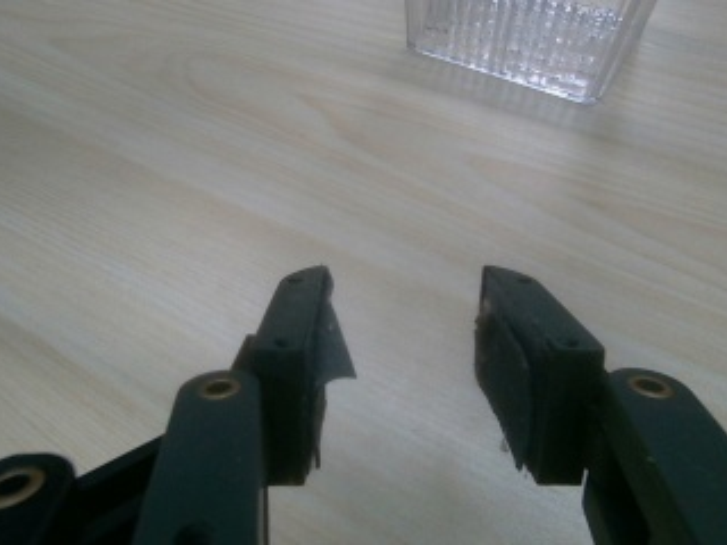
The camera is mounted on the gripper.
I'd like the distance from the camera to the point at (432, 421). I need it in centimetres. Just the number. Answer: 15.0
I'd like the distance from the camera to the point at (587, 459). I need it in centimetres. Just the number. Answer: 7.3
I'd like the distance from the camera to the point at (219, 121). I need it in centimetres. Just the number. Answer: 22.9
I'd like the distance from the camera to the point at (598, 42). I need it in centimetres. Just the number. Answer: 19.6
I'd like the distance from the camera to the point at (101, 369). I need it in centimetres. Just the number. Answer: 16.4
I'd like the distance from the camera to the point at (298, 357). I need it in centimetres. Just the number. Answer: 7.1
